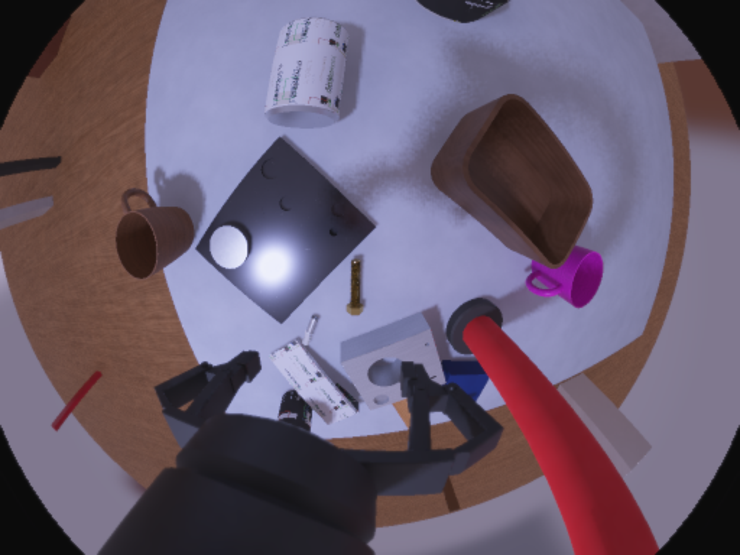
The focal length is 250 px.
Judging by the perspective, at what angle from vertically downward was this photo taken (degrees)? 21 deg.
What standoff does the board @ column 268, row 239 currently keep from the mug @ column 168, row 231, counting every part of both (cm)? 1.0 centimetres.
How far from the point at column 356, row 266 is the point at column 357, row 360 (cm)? 11.6 centimetres.
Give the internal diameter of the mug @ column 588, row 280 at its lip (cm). 7.8 centimetres.
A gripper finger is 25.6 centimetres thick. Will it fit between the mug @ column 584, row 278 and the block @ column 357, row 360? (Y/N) N.
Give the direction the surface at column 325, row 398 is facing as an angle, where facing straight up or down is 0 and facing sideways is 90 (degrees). 13 deg.
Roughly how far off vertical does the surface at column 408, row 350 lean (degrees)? 90 deg.
